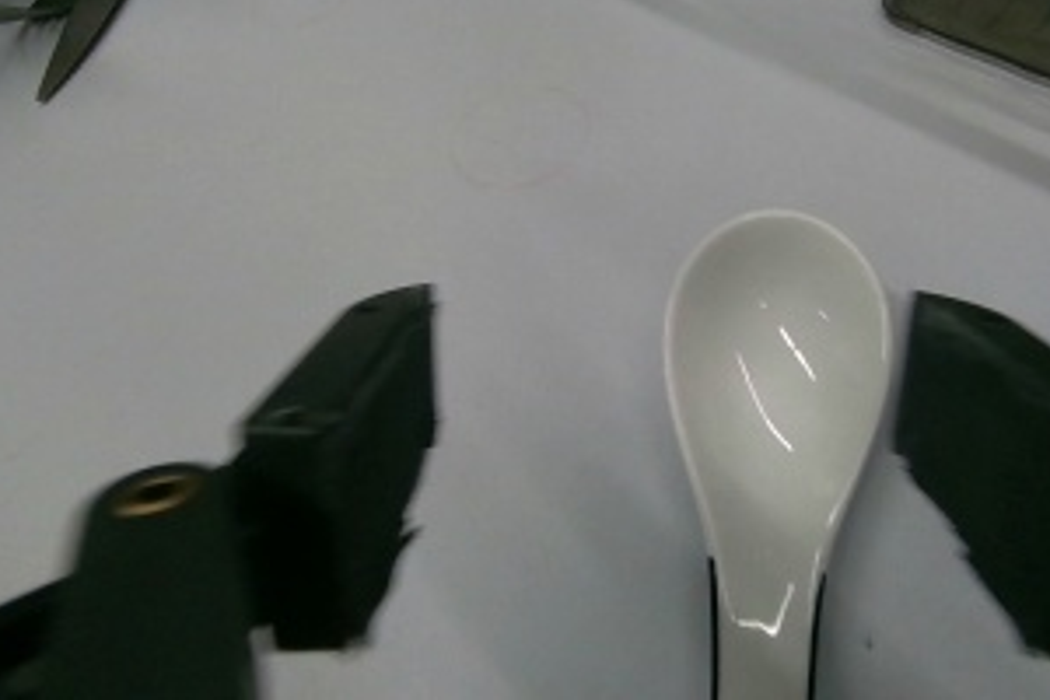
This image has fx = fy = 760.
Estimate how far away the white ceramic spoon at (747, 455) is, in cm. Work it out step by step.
Real span ≈ 3.4 cm
Opposite edges: (684, 455), (866, 455)
Span in the image = 866 - 684 = 182 px
Distance = focal length × real span / span in the image = 760 × 3.4 / 182 = 14.2 cm
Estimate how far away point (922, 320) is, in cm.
9.1
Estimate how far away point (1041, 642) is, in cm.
7.0
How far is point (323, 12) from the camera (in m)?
0.262
